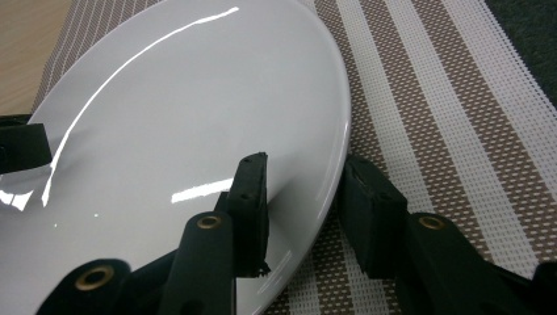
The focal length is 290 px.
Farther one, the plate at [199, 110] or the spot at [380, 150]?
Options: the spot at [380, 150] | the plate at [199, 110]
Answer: the plate at [199, 110]
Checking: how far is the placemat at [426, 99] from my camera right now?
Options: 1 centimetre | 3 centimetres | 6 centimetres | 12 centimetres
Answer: 12 centimetres
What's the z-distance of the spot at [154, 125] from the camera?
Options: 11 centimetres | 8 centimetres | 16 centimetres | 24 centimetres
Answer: 16 centimetres
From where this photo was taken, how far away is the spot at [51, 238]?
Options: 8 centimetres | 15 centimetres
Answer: 15 centimetres
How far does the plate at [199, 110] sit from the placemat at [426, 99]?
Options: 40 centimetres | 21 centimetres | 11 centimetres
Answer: 11 centimetres
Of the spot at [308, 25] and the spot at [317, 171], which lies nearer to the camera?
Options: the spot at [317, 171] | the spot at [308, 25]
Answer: the spot at [317, 171]
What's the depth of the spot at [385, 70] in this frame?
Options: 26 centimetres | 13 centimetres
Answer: 13 centimetres
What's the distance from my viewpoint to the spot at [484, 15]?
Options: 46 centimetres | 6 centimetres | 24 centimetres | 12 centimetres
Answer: 12 centimetres
